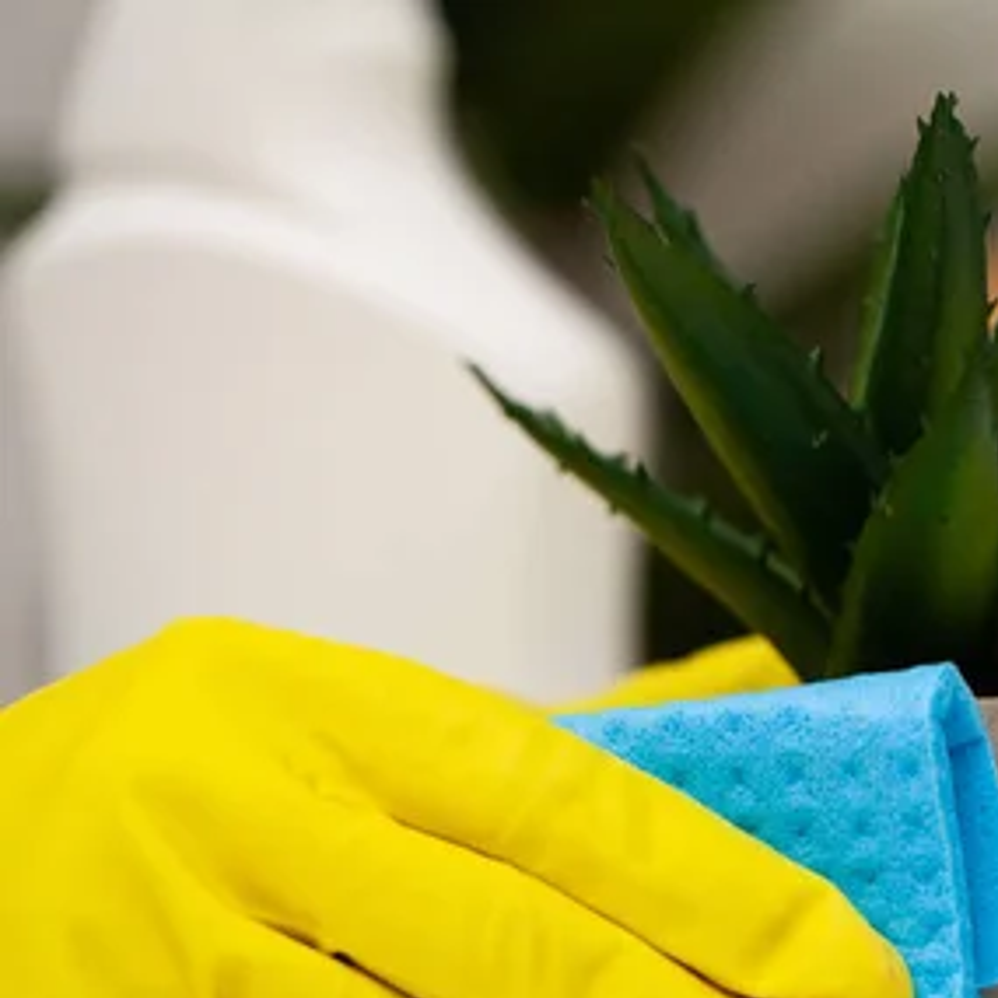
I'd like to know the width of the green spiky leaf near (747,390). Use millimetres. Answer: 18 millimeters.
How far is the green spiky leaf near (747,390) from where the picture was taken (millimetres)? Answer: 589 millimeters.
